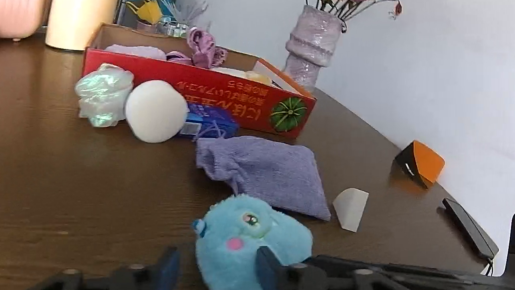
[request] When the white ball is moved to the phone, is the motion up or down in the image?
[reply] down
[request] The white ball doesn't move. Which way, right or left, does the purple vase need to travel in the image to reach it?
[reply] left
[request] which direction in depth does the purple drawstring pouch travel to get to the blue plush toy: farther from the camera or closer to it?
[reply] closer
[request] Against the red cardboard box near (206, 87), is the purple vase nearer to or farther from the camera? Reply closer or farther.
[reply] farther
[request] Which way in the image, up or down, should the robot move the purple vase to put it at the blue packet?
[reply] down
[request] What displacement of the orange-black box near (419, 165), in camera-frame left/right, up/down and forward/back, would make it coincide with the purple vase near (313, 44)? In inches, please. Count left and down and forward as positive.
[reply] [+7.7, -12.8, +5.7]
